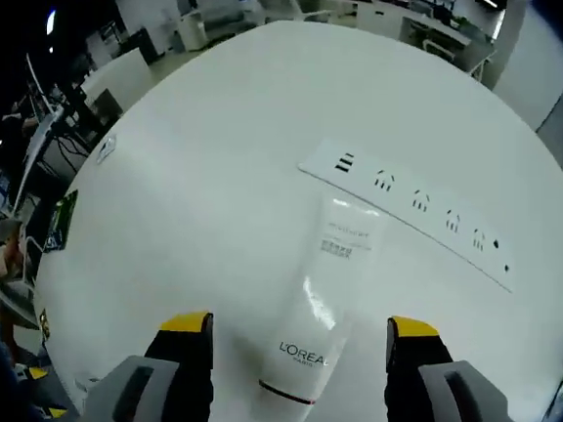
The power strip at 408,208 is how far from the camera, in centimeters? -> 17.0 centimeters
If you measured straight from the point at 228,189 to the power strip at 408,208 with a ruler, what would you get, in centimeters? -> 17.5 centimeters
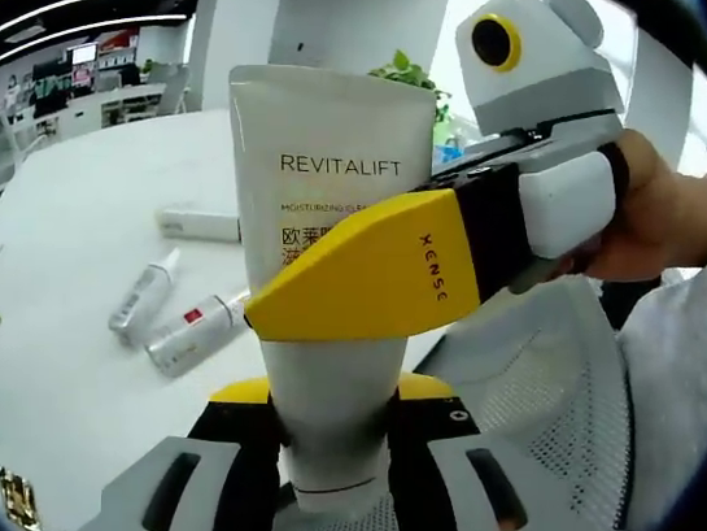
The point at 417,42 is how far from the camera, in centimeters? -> 181.9 centimeters
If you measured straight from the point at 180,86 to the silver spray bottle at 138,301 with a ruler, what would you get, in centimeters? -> 200.5 centimeters
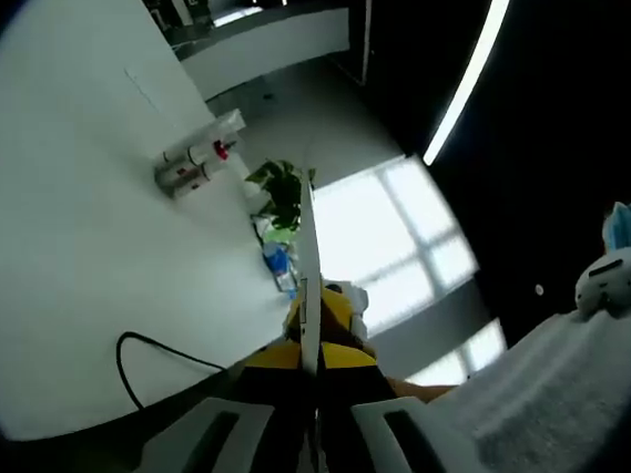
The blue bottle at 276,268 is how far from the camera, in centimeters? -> 96.8 centimeters
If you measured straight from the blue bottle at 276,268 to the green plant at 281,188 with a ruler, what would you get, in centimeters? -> 39.2 centimeters
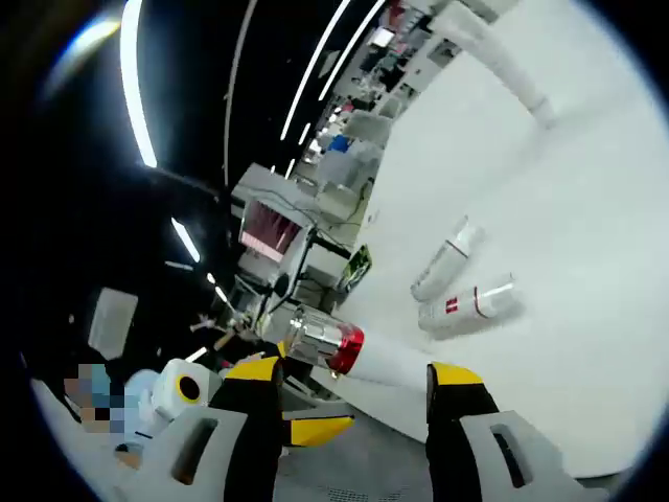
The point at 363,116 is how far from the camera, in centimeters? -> 154.2 centimeters
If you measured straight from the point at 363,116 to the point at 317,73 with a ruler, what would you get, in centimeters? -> 409.9 centimeters
